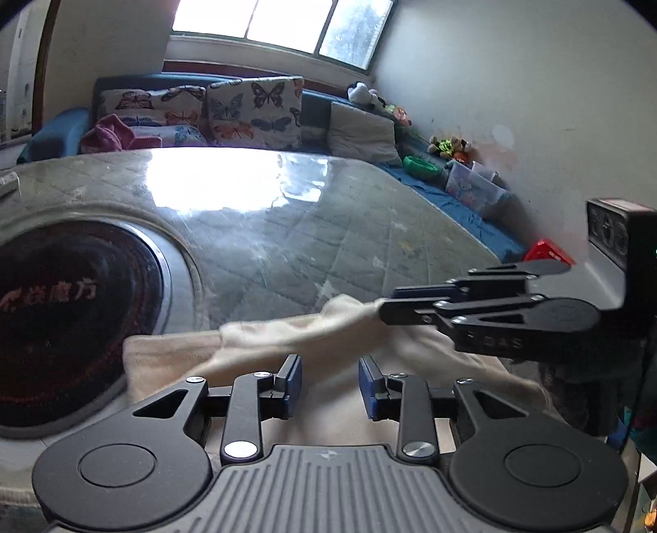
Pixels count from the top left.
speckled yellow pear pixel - no speckled yellow pear in view
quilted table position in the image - (329,230)
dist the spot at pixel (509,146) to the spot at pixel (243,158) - 207.4cm
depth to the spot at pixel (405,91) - 236.1cm
